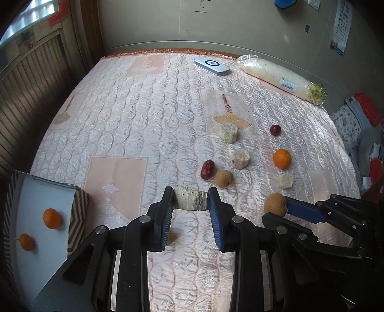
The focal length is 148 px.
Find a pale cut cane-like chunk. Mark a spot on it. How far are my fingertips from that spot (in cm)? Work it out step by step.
Where the fingertips would meet: at (189, 195), depth ≈ 13.1 cm
Pale cut cane-like chunk: at (191, 198), depth ≈ 10.4 cm
Forward = object depth - fingertip depth = 10.4 - 13.1 = -2.7 cm
Right of the fingertips ≈ 0.1 cm
Down from the fingertips ≈ -0.5 cm
Total distance = √(forward² + right² + down²) = √((-2.7)² + 0.1² + (-0.5)²) = 2.7 cm
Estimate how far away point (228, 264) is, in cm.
14.6
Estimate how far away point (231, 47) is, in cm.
55.4
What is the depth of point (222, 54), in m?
0.452
